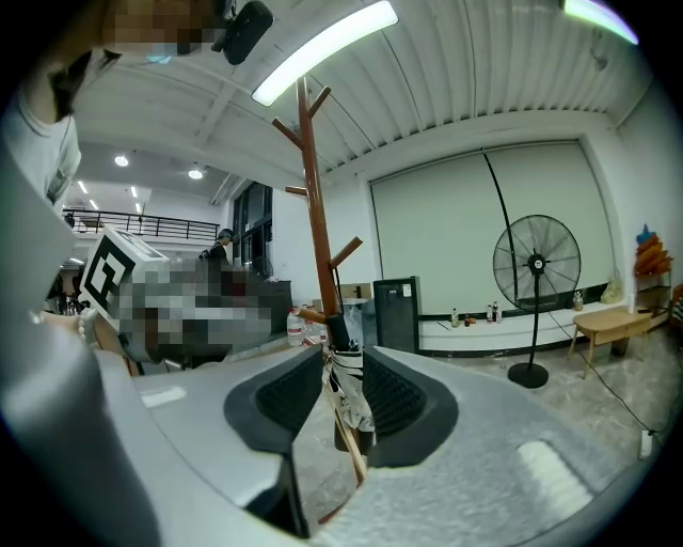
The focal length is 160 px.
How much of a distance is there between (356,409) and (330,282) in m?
0.252

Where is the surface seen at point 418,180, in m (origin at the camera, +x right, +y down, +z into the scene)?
(1.025, -1.224, 1.871)

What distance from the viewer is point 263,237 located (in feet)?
13.154

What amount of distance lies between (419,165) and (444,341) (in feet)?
7.401

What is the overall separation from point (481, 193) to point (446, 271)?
3.427ft

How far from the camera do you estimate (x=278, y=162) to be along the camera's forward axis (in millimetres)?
2023

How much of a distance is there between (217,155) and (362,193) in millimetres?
1956

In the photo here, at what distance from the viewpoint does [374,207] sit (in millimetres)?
2249

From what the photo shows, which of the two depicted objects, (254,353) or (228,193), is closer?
(254,353)

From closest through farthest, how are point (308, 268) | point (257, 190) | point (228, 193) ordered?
point (308, 268), point (257, 190), point (228, 193)

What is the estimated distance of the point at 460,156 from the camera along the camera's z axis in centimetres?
151.8

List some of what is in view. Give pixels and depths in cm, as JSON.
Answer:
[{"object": "umbrella", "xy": [349, 386], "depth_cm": 25.2}]

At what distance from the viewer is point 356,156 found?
2.063 meters

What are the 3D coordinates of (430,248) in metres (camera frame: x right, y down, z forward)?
(1.092, -0.289, 1.838)

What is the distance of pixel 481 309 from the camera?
4.915ft

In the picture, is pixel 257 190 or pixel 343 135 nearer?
pixel 343 135

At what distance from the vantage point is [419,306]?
1340 mm

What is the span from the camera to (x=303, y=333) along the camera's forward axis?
6.309 feet
